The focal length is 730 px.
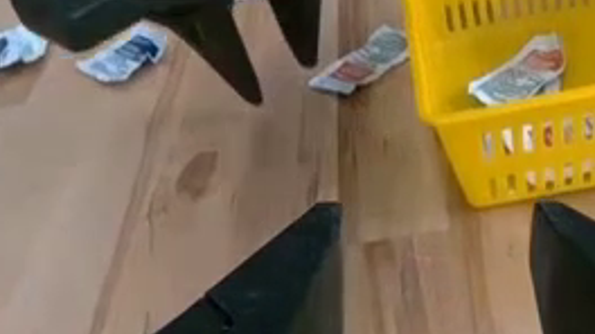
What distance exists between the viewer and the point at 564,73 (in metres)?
0.33

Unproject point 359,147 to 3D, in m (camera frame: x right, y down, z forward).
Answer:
(0.028, -0.009, 0.330)

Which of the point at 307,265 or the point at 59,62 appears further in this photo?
the point at 59,62

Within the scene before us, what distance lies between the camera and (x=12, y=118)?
0.42 m

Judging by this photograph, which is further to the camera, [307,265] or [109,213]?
[109,213]

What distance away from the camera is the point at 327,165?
1.067 ft

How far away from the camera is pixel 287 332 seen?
0.07 meters

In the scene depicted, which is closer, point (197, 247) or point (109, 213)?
point (197, 247)

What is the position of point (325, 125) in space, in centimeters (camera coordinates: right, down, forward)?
(1.4, -2.0, 34.8)

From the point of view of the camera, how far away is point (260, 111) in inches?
14.59

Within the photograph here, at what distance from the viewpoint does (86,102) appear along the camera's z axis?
417 mm

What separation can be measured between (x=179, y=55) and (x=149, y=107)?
0.164 feet

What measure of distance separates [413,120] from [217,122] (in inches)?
3.91

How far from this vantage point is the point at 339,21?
42.2 centimetres

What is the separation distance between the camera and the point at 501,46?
0.36 m

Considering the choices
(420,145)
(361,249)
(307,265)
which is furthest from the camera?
(420,145)

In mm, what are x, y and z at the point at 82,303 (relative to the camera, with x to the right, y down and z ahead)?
(-82, 52, 299)

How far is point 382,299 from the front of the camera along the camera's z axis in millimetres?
262

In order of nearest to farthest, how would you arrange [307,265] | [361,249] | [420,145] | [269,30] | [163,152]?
1. [307,265]
2. [361,249]
3. [420,145]
4. [163,152]
5. [269,30]

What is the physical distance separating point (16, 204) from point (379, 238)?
0.18 m

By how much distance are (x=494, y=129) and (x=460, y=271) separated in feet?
0.17

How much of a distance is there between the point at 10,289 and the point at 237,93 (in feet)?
0.46

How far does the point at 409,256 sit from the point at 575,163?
0.07m
